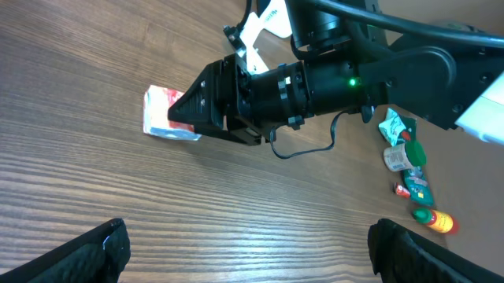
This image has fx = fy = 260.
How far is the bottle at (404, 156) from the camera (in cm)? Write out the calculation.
Actual size ≈ 6.5 cm
Opposite edges: (400, 144), (408, 168)
Size in pixels = √((408 - 400)² + (168 - 144)²) = 25 px
Distance = focal length · actual size / size in pixels = 260 · 6.5 / 25 = 67.6 cm
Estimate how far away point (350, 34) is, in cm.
20.1
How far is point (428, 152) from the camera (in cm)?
85.4
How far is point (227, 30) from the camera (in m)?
0.29
